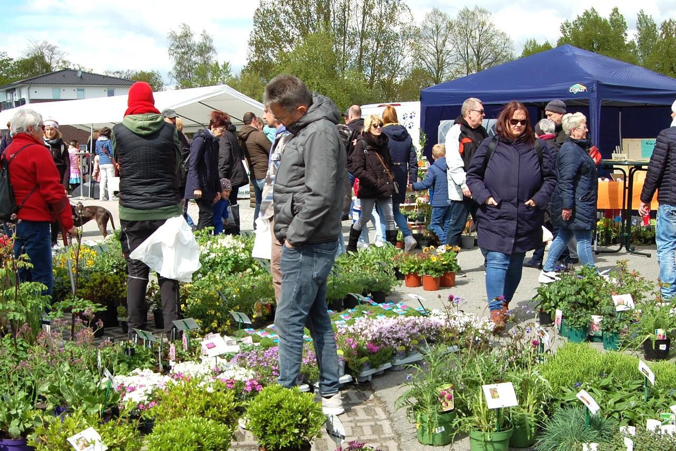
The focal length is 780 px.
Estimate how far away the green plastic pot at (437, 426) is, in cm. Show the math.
Opposite edges: (416, 428), (454, 428)
True size ≈ 21.7 cm
Apparent size = 454 - 416 = 38 px
Distance from the camera = focal length × true size / apparent size = 780 × 21.7 / 38 = 445.4 cm
